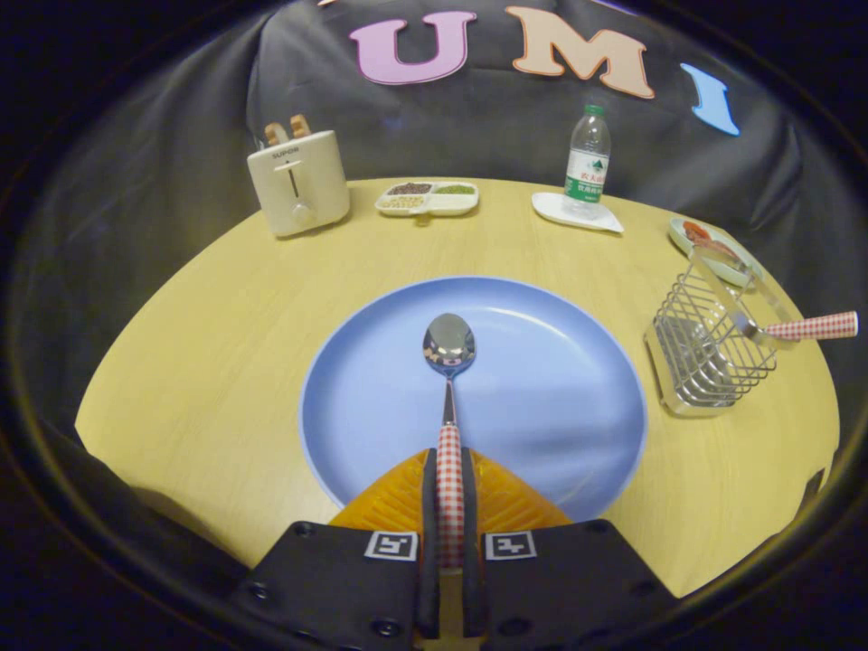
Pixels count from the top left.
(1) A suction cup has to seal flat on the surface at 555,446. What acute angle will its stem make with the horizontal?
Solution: roughly 82°
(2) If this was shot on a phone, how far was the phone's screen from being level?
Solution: roughly 42°
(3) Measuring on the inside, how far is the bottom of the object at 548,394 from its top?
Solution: roughly 2.5 cm
